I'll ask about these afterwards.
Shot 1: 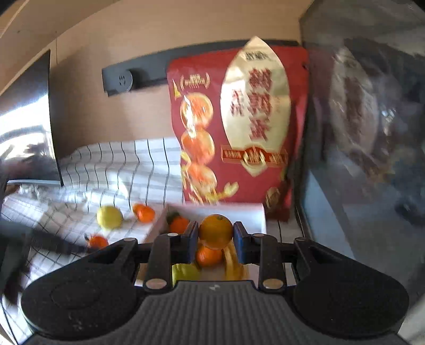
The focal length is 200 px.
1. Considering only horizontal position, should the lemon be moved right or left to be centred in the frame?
right
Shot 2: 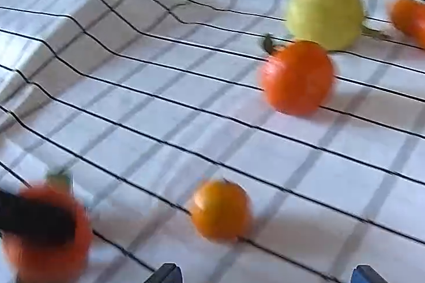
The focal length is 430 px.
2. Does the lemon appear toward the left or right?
right
